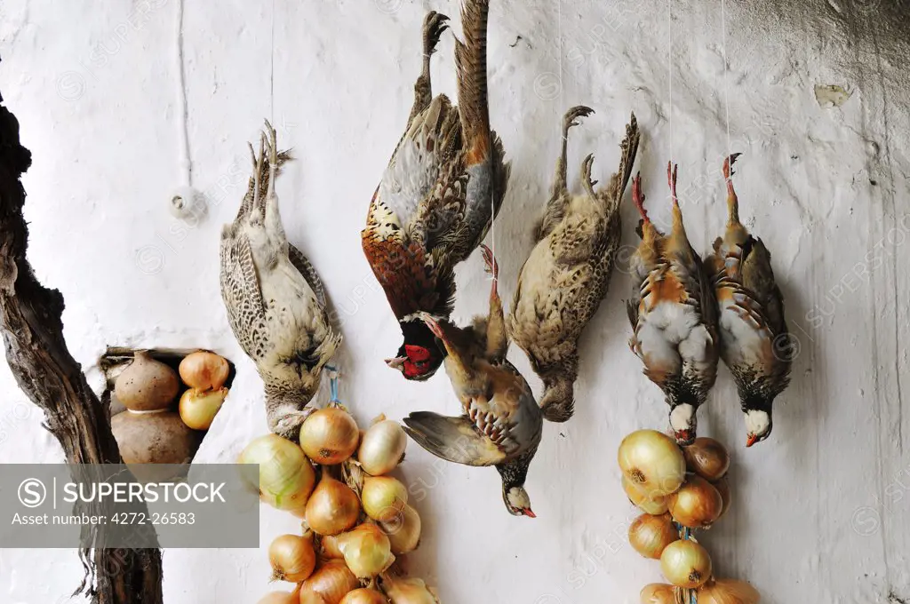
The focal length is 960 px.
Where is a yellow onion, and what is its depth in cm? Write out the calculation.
Pixel: (280, 471)
Opposite edges: (257, 439), (303, 504)
Size in pixels = √((303 - 257)² + (504 - 439)²) = 80 px
True size ≈ 10.5 cm
Distance = focal length × true size / size in pixels = 960 × 10.5 / 80 = 126.0 cm
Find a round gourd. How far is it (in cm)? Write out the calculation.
Pixel: (154, 438)
Opposite edges: (111, 429), (198, 446)
Size in pixels = √((198 - 111)² + (446 - 429)²) = 89 px
True size ≈ 13.6 cm
Distance = focal length × true size / size in pixels = 960 × 13.6 / 89 = 146.7 cm
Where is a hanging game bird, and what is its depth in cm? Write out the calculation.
Pixel: (569, 273)
Opposite edges: (544, 415), (591, 109)
Size in pixels = √((591 - 544)² + (415 - 109)²) = 310 px
True size ≈ 41.6 cm
Distance = focal length × true size / size in pixels = 960 × 41.6 / 310 = 128.8 cm
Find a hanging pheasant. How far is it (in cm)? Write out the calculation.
Pixel: (275, 298)
Opposite edges: (267, 121), (297, 438)
Size in pixels = √((297 - 267)² + (438 - 121)²) = 318 px
True size ≈ 42.5 cm
Distance = focal length × true size / size in pixels = 960 × 42.5 / 318 = 128.3 cm
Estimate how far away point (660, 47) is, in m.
1.424
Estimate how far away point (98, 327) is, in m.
1.369
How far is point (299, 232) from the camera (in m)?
1.369
